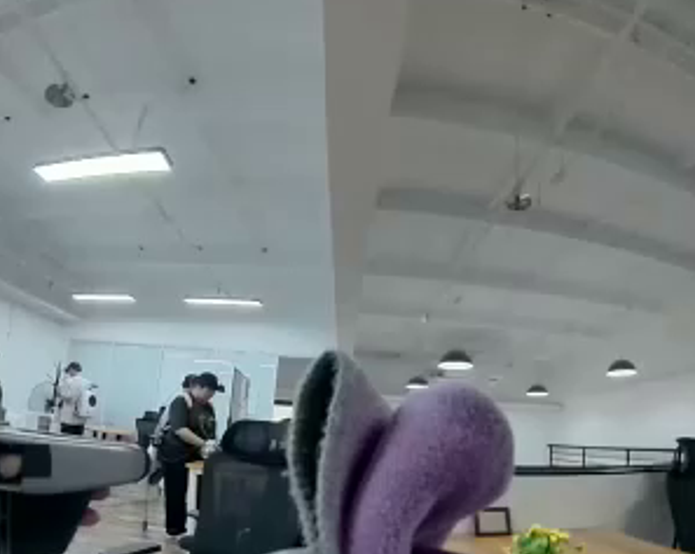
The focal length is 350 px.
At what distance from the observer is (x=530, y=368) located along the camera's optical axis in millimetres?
6124

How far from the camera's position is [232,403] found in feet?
12.594

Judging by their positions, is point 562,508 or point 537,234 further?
point 537,234

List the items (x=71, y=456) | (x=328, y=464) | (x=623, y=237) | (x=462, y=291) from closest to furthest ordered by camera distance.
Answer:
(x=328, y=464)
(x=71, y=456)
(x=623, y=237)
(x=462, y=291)

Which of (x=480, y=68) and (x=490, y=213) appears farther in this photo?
(x=490, y=213)

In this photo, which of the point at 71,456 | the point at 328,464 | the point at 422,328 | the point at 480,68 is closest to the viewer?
the point at 328,464

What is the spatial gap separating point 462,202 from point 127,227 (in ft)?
13.513

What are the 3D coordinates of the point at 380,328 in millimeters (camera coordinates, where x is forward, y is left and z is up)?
(6298, -591, -915)

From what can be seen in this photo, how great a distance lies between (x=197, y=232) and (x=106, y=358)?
2.716 metres

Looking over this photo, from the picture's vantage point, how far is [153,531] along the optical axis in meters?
2.493

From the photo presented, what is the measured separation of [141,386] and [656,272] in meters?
7.791

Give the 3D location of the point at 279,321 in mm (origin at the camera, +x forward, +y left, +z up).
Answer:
(5790, 1132, -715)

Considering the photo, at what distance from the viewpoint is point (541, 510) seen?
1.082 m

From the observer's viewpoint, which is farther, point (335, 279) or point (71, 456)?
point (335, 279)

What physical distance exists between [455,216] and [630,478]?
3.179 meters

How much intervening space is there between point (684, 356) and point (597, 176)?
3696 mm

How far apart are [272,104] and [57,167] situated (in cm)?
170.2

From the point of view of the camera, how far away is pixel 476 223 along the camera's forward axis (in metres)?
3.993

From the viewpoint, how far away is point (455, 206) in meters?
3.819

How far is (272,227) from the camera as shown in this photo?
4.389 meters

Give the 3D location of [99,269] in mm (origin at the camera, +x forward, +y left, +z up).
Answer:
(5221, 4030, 291)

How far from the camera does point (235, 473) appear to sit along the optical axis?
1182 millimetres

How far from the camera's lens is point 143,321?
5591 mm
